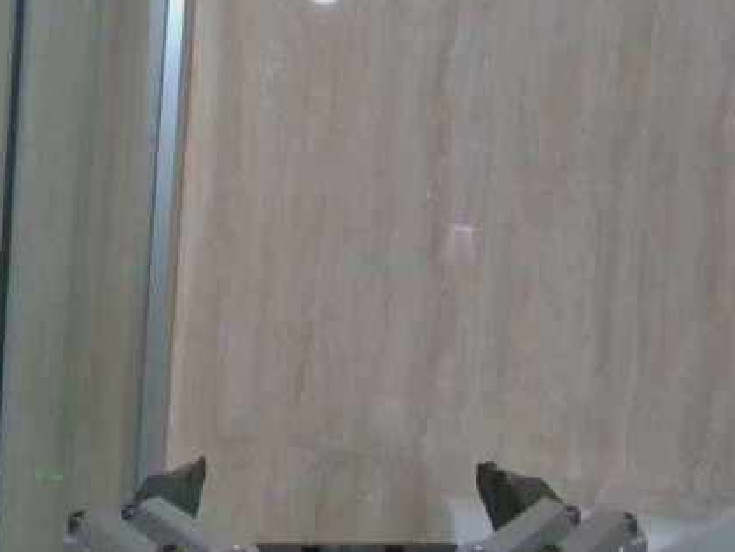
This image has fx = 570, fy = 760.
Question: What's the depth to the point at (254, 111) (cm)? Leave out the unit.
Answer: 79.6

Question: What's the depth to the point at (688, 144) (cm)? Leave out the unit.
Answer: 85.4

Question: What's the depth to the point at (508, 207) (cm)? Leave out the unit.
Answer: 82.2

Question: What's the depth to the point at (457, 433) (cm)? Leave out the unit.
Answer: 79.7

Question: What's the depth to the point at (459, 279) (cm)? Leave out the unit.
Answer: 81.0

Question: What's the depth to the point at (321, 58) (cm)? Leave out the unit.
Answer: 80.8

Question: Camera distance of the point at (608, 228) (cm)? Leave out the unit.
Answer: 83.5

